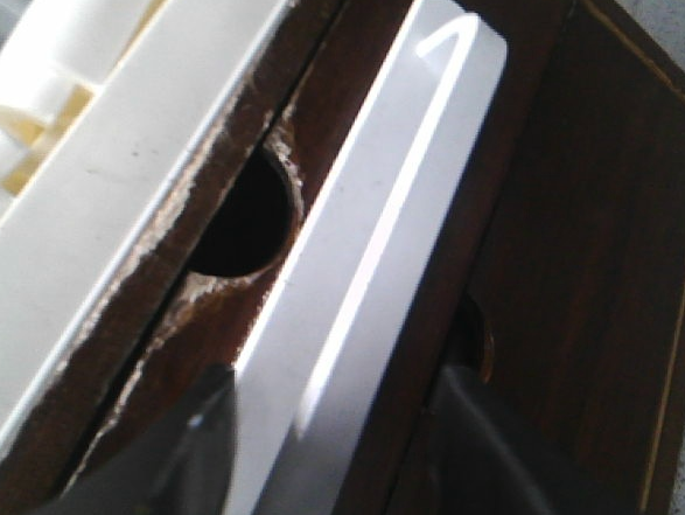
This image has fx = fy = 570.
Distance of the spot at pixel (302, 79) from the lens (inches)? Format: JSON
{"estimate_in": 6.6}
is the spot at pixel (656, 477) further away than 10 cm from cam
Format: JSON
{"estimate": true}
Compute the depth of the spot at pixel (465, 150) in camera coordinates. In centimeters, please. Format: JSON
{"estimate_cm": 13.6}
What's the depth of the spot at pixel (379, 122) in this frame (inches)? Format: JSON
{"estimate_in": 5.6}
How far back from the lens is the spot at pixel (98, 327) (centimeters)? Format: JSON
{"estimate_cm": 13.6}
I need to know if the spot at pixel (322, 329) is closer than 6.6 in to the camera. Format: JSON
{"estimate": true}
